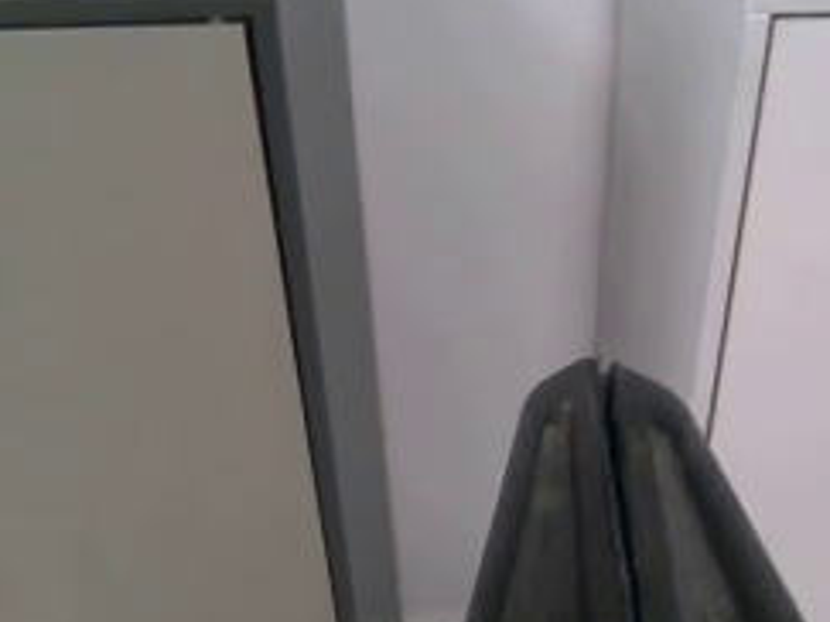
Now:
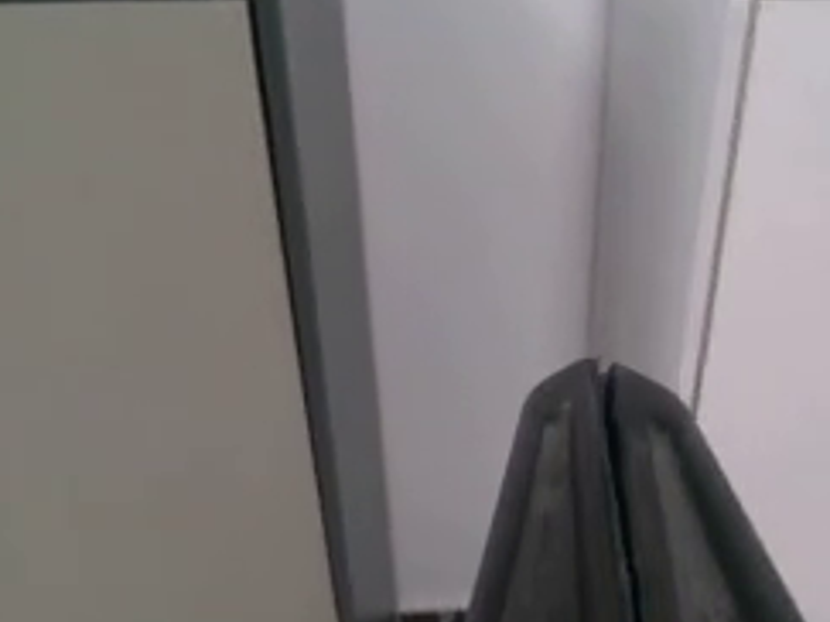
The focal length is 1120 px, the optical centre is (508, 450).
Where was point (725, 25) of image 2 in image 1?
[742, 45]
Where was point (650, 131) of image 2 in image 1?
[661, 150]
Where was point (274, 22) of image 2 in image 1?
[273, 45]
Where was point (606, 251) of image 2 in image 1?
[615, 268]
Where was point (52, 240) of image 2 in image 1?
[46, 271]
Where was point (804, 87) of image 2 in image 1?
[823, 109]
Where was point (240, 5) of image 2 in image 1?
[237, 29]
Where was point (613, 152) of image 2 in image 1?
[621, 168]
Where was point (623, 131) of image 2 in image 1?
[632, 148]
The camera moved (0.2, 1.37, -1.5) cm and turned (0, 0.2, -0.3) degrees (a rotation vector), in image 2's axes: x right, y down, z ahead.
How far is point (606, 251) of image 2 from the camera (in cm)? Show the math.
Same point in image 1: (615, 268)
Lens distortion: small
Without the rotation = (615, 268) rotated by (0, -0.2, 0.3) degrees = (612, 269)
Disparity in y = 269 − 251 = 18 px
Pixels from centre = 269 − 450 = -181 px
Depth = (focal length × move down − pixels from centre × move ahead) / disparity = (1120 × 1.37 − (-181) × (-1.5)) / 18 = (1534.4 − 271.5) / 18 = 1262.9 / 18 = 70.2 cm
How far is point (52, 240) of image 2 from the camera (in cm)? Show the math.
Same point in image 1: (46, 271)
Lens distortion: small
Without the rotation = (46, 271) rotated by (0, -0.2, 0.3) degrees = (42, 268)
Disparity in y = 268 − 240 = 28 px
Pixels from centre = 268 − 450 = -182 px
Depth = (focal length × move down − pixels from centre × move ahead) / disparity = (1120 × 1.37 − (-182) × (-1.5)) / 28 = (1534.4 − 273) / 28 = 1261.4 / 28 = 45.1 cm
